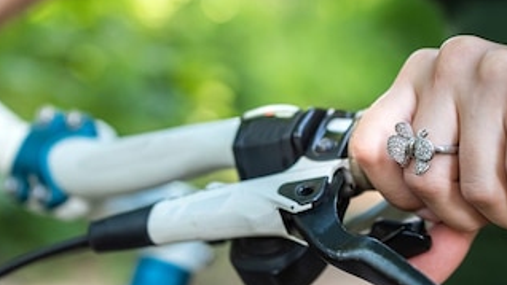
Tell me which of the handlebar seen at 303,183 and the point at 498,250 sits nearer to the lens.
handlebar seen at 303,183
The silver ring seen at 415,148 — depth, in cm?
47.6
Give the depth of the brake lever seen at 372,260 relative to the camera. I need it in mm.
459
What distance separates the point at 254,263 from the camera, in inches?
20.9
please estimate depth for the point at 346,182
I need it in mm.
512
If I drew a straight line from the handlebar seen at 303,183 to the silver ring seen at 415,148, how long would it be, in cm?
5.1
